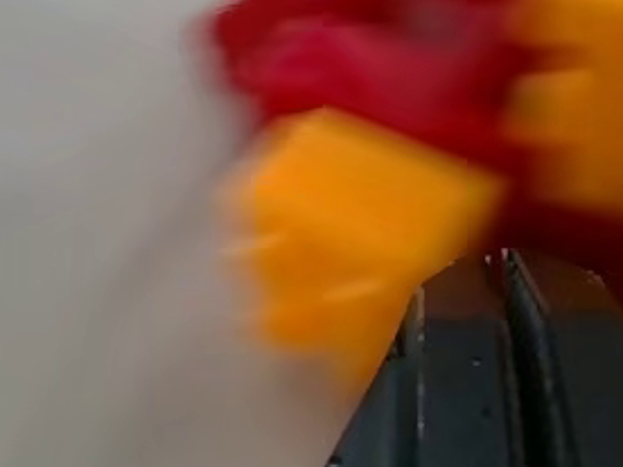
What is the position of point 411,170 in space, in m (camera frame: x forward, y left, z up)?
(0.109, -0.012, 0.008)

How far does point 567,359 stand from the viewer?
6.5 cm

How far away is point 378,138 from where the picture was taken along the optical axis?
11.4 centimetres

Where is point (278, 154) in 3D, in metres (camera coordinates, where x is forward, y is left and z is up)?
(0.113, 0.004, 0.010)

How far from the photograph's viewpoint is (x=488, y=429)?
61mm

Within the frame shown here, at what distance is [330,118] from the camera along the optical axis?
0.118 m

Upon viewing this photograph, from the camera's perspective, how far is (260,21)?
0.482 ft

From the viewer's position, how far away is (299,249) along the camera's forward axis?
0.108 m

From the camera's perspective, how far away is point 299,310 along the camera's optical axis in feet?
0.379

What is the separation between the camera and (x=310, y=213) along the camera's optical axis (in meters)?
0.106

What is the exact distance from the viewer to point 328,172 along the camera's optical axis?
110 mm
